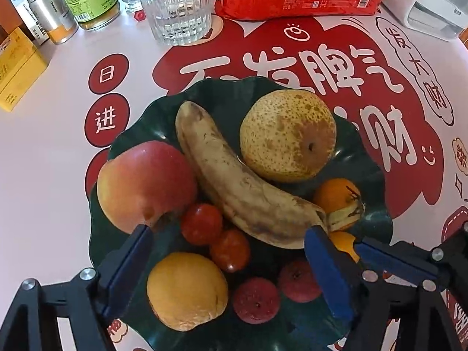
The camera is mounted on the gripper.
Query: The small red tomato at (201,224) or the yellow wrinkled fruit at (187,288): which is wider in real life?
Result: yellow wrinkled fruit
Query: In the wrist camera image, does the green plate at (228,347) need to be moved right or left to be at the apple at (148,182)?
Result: left
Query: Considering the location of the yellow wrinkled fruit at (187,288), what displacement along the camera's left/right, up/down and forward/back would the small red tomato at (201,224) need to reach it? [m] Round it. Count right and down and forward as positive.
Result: -0.01, +0.03, -0.03
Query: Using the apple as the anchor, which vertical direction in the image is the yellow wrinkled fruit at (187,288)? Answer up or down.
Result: down
